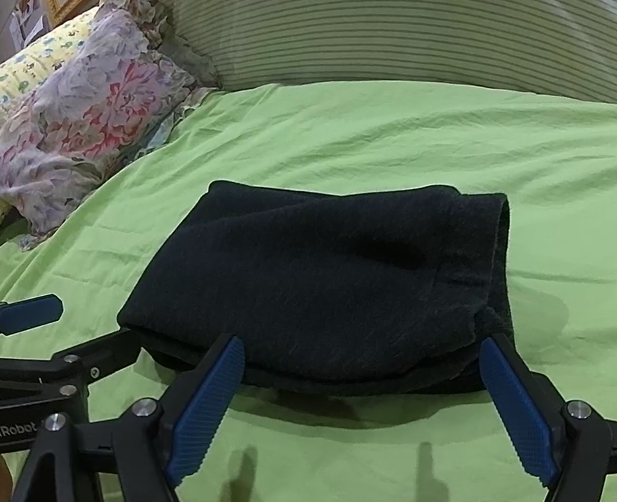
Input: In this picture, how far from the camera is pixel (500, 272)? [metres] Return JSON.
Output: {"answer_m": 0.164}
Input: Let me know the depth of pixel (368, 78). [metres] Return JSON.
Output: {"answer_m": 0.411}
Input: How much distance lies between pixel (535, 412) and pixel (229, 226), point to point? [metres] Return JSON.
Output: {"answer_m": 0.199}
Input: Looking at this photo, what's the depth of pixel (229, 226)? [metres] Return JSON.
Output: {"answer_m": 0.224}
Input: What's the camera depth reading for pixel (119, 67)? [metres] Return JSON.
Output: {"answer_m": 0.443}
